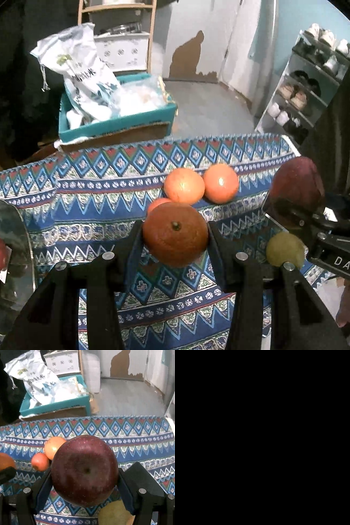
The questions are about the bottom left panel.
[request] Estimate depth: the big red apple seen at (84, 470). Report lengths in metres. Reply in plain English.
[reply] From where the picture was taken, the big red apple seen at (84, 470) is about 0.087 m away.
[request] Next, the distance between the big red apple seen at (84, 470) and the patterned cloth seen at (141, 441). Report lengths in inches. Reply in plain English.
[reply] Straight-line distance, the big red apple seen at (84, 470) to the patterned cloth seen at (141, 441): 10.2 in.
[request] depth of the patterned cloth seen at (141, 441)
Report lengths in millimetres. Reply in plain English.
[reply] The patterned cloth seen at (141, 441) appears at a camera distance of 290 mm.
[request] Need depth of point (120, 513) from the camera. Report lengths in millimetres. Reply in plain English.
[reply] The camera sees point (120, 513) at a depth of 140 mm.
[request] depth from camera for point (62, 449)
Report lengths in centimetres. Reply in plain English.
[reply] From the lens, point (62, 449) is about 9.8 cm away.
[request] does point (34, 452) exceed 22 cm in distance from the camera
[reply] Yes
